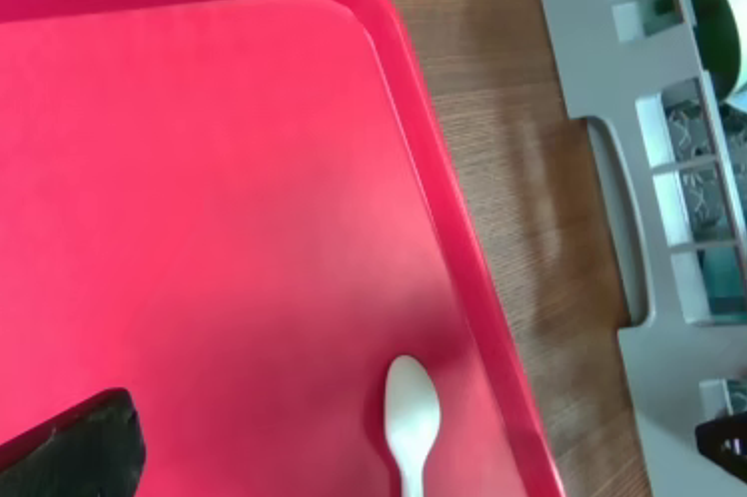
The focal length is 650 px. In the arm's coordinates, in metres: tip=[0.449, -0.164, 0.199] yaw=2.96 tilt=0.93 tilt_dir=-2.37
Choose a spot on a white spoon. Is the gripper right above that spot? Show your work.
White spoon: at (412, 408)
Spot straight below the gripper: (130, 381)
Gap right in the picture ~ 0.130 m
Gap up in the picture ~ -0.014 m
Picture right, in the arm's axes = (cos(yaw), sin(yaw)) = (cos(2.96), sin(2.96)) = (-0.984, 0.181)
Picture up, in the arm's axes = (-sin(yaw), cos(yaw)) = (-0.181, -0.984)
Move = gap right * picture right + gap up * picture up = 0.130 * (-0.984, 0.181) + (-0.014) * (-0.181, -0.984) = (-0.125, 0.037) m
Goal = tip + move = (0.449, -0.164) + (-0.125, 0.037) = (0.324, -0.127) m
Distance to move = sqrt((-0.125)**2 + 0.037**2) = 0.130 m
Lined up (within 0.02 m)? 0.130 >= 0.02, so no
